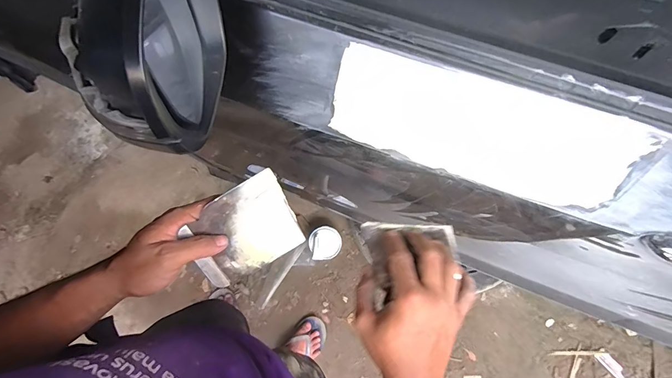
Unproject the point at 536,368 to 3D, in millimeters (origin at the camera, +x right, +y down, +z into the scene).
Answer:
(731, 658, 1330)

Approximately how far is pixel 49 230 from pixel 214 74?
1.736 m

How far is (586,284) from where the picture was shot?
628 millimetres

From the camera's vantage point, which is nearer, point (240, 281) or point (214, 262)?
point (214, 262)

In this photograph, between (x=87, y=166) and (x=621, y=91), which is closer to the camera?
(x=621, y=91)

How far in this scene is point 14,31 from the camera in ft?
2.769

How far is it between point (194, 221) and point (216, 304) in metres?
0.655

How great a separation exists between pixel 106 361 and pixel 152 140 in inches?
7.81

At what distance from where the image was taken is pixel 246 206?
0.401m

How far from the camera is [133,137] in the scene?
32.1 cm

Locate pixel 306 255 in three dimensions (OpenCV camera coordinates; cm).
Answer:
(-11.9, 26.8, 145.9)

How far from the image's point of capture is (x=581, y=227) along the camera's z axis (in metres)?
0.462

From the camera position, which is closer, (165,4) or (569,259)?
(165,4)

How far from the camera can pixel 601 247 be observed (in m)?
0.491

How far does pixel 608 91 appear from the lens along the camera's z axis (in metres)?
0.349

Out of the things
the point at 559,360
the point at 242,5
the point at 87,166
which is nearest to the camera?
the point at 242,5

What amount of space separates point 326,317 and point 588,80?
1.256m

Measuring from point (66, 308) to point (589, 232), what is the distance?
601 mm

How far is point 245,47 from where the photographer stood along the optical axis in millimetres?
486

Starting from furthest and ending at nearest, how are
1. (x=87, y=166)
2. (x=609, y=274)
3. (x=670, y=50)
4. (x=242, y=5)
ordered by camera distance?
(x=87, y=166) > (x=609, y=274) > (x=242, y=5) > (x=670, y=50)

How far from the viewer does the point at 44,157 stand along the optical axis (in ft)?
5.687

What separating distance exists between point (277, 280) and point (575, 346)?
1.138 meters

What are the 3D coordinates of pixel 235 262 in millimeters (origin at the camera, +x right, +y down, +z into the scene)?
(-118, 85, 422)
